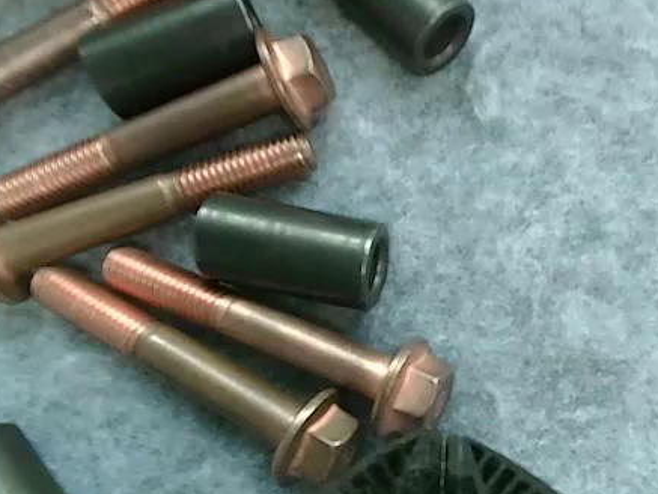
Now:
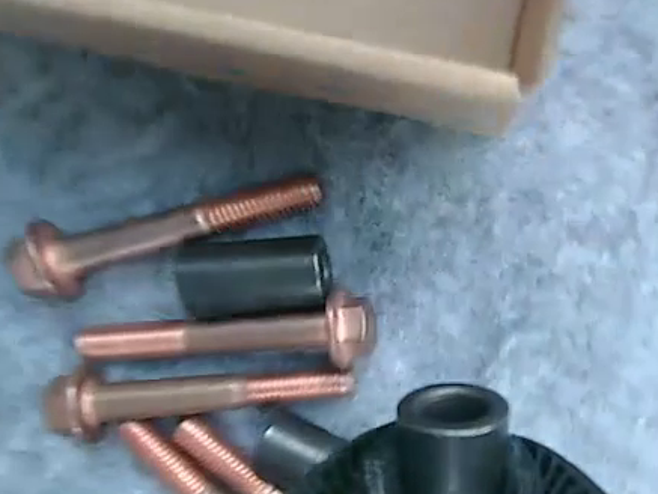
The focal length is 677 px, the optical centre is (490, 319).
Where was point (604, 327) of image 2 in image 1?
[595, 3]
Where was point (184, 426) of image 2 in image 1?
[114, 257]
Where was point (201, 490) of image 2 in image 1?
[142, 329]
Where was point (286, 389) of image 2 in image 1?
[228, 174]
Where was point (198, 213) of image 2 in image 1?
[91, 3]
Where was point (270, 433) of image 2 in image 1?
[203, 211]
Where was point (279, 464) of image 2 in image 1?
[231, 246]
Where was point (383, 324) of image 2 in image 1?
[330, 83]
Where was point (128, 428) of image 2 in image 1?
[48, 276]
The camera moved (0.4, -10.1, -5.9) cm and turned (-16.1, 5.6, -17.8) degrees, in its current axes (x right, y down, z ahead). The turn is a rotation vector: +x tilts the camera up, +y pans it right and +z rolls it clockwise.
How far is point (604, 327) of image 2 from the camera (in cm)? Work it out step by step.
Match in image 1: (595, 3)
Lens distortion: small
Without the rotation = (595, 3) rotated by (16.1, -5.6, 17.8) degrees = (681, -209)
Shift in y = -209 - 327 = -536 px
Pixels from centre = -209 - 319 = -528 px
Depth = (focal length * move down - pixels from centre * move ahead) / shift = (677 * (-10.1) - (-528) * (-5.9)) / (-536) = (-6837.7 - 3115.2) / (-536) = -9952.9 / (-536) = 18.6 cm
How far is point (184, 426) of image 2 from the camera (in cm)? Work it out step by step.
Match in image 1: (114, 257)
Lens distortion: small
Without the rotation = (114, 257) rotated by (16.1, -5.6, 17.8) degrees = (56, -101)
Shift in y = -101 - 426 = -527 px
Pixels from centre = -101 - 319 = -420 px
Depth = (focal length * move down - pixels from centre * move ahead) / shift = (677 * (-10.1) - (-420) * (-5.9)) / (-527) = (-6837.7 - 2478) / (-527) = -9315.7 / (-527) = 17.7 cm
